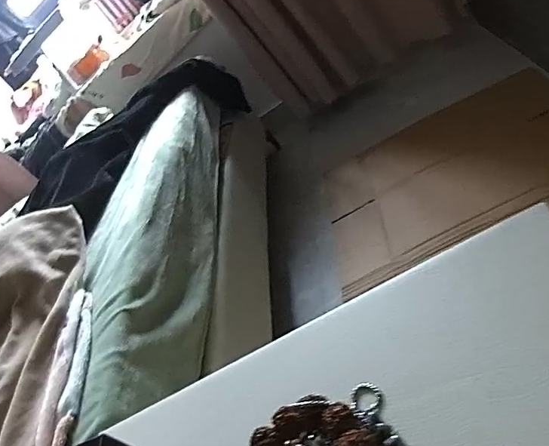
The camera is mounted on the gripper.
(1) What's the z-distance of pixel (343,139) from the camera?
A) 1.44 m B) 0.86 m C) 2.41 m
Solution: A) 1.44 m
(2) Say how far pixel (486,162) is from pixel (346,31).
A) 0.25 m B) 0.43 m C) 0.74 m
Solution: C) 0.74 m
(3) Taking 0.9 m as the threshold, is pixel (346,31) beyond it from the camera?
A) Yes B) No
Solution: A) Yes
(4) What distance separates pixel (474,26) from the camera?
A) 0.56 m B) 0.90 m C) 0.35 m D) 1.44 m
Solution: D) 1.44 m
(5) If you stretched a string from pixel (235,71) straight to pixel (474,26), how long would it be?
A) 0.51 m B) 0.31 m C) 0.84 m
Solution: C) 0.84 m
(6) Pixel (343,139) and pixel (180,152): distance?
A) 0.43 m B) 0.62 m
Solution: B) 0.62 m
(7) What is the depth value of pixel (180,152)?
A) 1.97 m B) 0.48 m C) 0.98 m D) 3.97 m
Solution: C) 0.98 m
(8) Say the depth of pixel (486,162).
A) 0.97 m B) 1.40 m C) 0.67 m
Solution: A) 0.97 m
